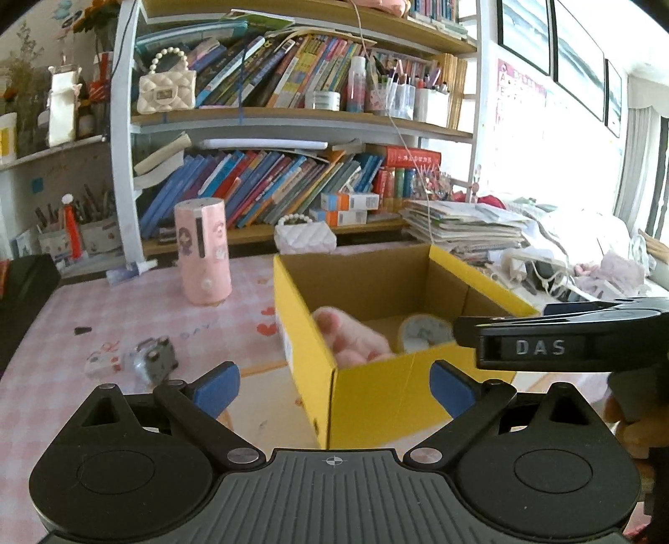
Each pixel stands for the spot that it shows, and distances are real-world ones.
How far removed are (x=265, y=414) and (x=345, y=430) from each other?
104mm

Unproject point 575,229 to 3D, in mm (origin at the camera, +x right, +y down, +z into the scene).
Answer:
(1394, -344, 1399)

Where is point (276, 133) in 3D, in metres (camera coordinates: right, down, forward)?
(-0.154, -0.399, 0.727)

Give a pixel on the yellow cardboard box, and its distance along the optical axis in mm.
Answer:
(376, 389), 226 mm

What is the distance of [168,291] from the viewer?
0.515 metres

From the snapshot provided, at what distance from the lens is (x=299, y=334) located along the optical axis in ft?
0.946

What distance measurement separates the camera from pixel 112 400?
71 mm

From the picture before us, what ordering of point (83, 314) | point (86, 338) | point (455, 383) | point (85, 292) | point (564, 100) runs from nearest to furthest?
point (455, 383) → point (86, 338) → point (83, 314) → point (85, 292) → point (564, 100)

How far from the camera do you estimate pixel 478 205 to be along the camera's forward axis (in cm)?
79.6

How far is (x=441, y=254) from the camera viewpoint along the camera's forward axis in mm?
434

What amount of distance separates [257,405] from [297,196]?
1.889ft

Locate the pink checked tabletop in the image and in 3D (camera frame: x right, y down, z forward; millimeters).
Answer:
(126, 301), at (-378, 24, 469)

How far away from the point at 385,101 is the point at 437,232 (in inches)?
13.62

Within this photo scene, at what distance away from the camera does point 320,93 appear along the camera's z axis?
61.0 cm

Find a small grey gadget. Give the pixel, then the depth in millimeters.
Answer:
(153,362), 300 millimeters

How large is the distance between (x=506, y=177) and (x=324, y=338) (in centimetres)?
147.6

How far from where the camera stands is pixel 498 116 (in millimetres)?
1158

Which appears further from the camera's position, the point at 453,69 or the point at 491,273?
the point at 453,69

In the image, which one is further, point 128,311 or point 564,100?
point 564,100

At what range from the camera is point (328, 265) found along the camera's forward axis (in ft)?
1.334

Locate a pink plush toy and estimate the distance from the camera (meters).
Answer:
(349, 335), 0.328 meters

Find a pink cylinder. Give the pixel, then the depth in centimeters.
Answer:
(205, 251), 44.3 centimeters
